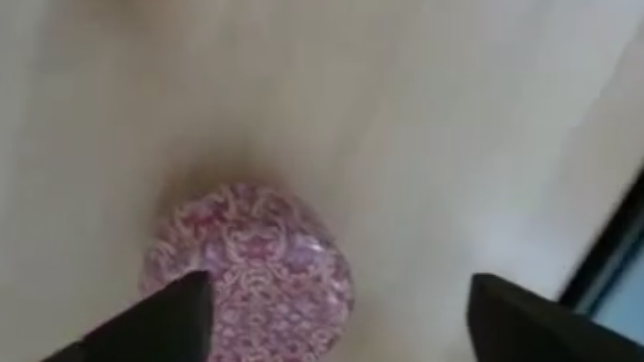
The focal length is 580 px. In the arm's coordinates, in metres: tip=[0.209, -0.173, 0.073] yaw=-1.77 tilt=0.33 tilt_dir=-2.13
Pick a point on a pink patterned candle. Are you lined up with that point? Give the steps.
Pink patterned candle: pixel (252, 280)
Going straight down, the gripper lands at: (236, 144)
Gap right in the picture ≈ -0.006 m (as if seen from straight overhead; perspective puts the point's pixel right of the landing spot)
Gap up in the picture ≈ -0.027 m
Picture right, in the arm's axes = (cos(yaw), sin(yaw)) = (cos(-1.77), sin(-1.77)) = (-0.198, -0.980)
Picture up, in the arm's axes = (-sin(yaw), cos(yaw)) = (0.980, -0.198)
Move = gap right * picture right + gap up * picture up = -0.006 * (-0.198, -0.980) + (-0.027) * (0.980, -0.198) = (-0.025, 0.011) m
New position = tip + move = (0.209, -0.173) + (-0.025, 0.011) = (0.184, -0.162) m
Length of the move = sqrt((-0.025)^2 + 0.011^2) = 0.027 m
Lined up (within 0.02 m)? 0.027 >= 0.02, so no
